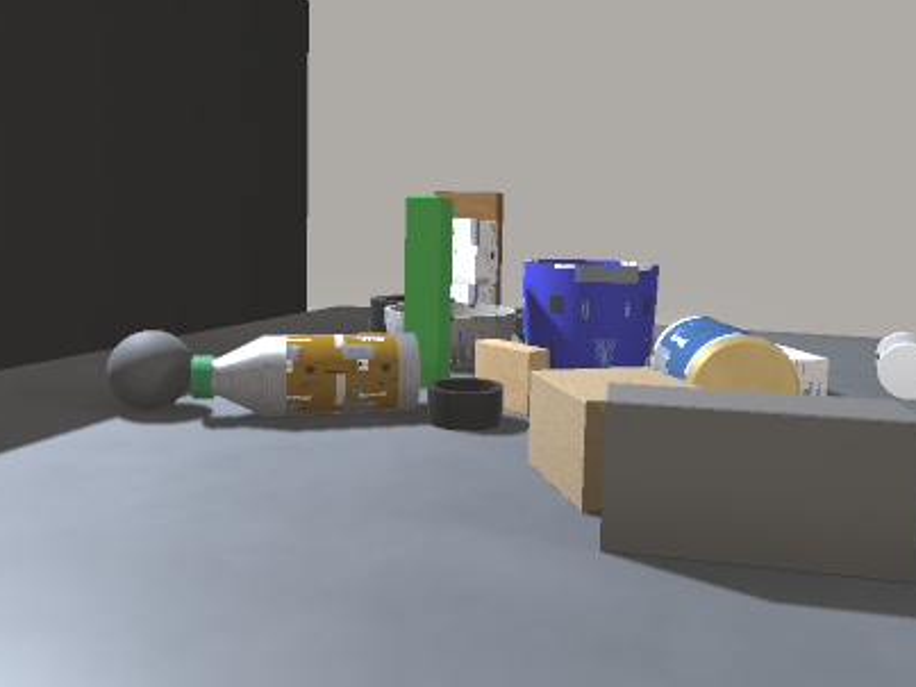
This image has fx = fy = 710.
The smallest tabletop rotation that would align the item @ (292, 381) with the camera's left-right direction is 13°.
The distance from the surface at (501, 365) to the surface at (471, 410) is 0.072 m.
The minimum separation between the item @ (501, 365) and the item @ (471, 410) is 0.018 m.
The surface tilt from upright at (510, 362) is 1°.
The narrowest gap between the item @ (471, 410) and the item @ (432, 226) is 0.076 m.
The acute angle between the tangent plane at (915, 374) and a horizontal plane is 90°.
